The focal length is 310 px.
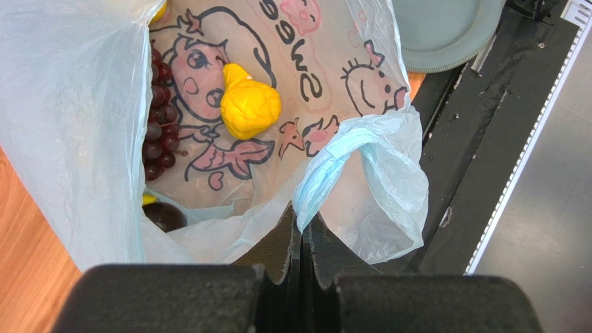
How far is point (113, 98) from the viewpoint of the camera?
211mm

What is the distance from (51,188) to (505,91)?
0.48 metres

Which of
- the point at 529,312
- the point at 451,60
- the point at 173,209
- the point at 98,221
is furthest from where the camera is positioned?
the point at 451,60

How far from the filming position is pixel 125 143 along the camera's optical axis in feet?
0.66

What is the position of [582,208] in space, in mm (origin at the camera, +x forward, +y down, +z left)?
(393, 54, -372)

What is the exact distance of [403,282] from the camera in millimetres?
34

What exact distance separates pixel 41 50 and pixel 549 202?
0.54 m

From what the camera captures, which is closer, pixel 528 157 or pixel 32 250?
pixel 32 250

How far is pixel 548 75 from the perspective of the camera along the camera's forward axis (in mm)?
399

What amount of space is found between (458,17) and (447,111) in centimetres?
11.9

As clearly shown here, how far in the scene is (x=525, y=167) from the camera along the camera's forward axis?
0.39 metres

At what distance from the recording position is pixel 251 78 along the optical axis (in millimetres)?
342

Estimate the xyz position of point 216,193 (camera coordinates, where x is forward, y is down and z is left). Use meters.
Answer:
(0.364, 0.031, 0.091)

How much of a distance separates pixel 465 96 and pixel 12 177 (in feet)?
1.78

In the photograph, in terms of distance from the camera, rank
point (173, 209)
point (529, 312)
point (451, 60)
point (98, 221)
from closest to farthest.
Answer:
point (529, 312) < point (98, 221) < point (173, 209) < point (451, 60)

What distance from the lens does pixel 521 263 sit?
0.38m

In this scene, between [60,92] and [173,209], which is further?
[173,209]

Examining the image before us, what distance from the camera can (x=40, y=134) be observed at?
0.19 meters

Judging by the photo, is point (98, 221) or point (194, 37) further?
point (194, 37)

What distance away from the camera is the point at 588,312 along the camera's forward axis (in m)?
0.39

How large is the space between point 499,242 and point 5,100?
0.49 m

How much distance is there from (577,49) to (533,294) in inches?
12.85

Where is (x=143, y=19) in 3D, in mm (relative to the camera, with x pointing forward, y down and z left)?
(237, -110, 114)
